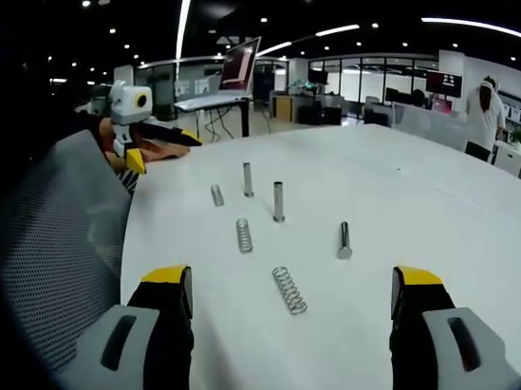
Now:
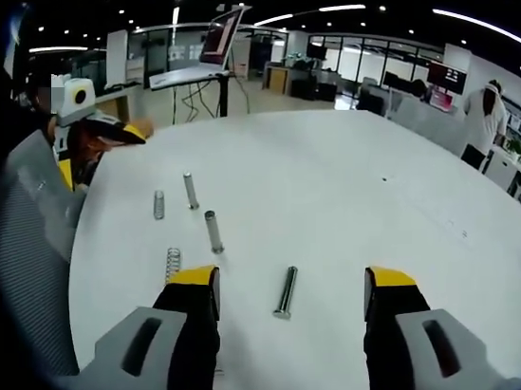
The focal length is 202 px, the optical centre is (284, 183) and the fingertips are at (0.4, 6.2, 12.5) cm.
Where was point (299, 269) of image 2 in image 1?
[349, 226]
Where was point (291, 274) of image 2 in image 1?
[345, 227]
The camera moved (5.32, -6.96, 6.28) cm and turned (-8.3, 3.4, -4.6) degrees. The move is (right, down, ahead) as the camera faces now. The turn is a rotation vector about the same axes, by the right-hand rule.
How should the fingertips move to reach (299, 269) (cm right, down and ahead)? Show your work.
In image 1: (349, 226)
Lens distortion: small
With the camera's turn undone = (349, 226) rotated by (8.3, -3.4, 4.6) degrees = (332, 200)
Shift in y = 200 - 269 = -69 px
Pixels from centre = 200 - 183 = 17 px
Depth = (focal length * move down - pixels from centre * move ahead) / shift = (202 * (-6.96) - 17 * 6.28) / (-69) = (-1405.92 - 106.76) / (-69) = -1512.68 / (-69) = 21.9 cm
Right of the camera: about 1.7 cm
Down from the camera: about 10.0 cm
From the fingertips = (right, down, depth) - fingertips = (1.7, 10.0, 21.9) - (0.4, 6.2, 12.5) = (1.3, 3.8, 9.4) cm
Between the fingers? no
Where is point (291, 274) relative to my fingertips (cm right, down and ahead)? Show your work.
In image 1: (345, 227)
Lens distortion: small
With the camera's turn undone = (345, 227) rotated by (8.3, -3.4, 4.6) degrees = (329, 201)
Shift in y = 201 - 274 = -73 px
Pixels from centre = 201 - 183 = 18 px
Depth = (focal length * move down - pixels from centre * move ahead) / shift = (202 * (-6.96) - 18 * 6.28) / (-73) = (-1405.92 - 113.04) / (-73) = -1518.96 / (-73) = 20.8 cm
Right of the camera: about 0.7 cm
Down from the camera: about 10.2 cm
From the fingertips = (right, down, depth) - fingertips = (0.7, 10.2, 20.8) - (0.4, 6.2, 12.5) = (0.3, 4.0, 8.3) cm
Between the fingers? no
